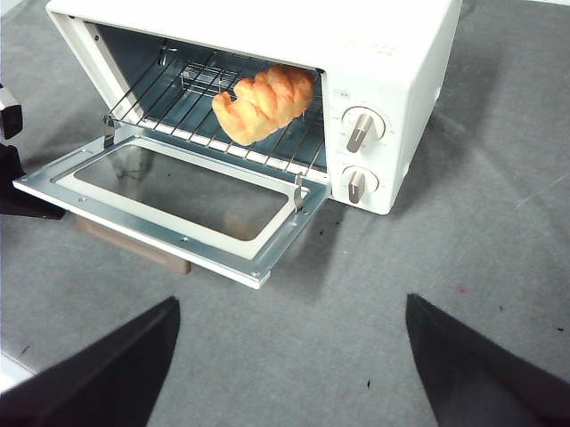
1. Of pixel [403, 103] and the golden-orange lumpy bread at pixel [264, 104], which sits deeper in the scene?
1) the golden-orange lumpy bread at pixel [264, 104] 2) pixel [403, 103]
1
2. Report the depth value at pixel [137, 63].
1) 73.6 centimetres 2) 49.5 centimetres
2
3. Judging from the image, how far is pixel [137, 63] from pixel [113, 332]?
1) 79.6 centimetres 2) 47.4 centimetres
2
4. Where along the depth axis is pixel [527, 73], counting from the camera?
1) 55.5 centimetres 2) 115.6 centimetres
1
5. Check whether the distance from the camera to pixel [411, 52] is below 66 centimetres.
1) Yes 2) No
1
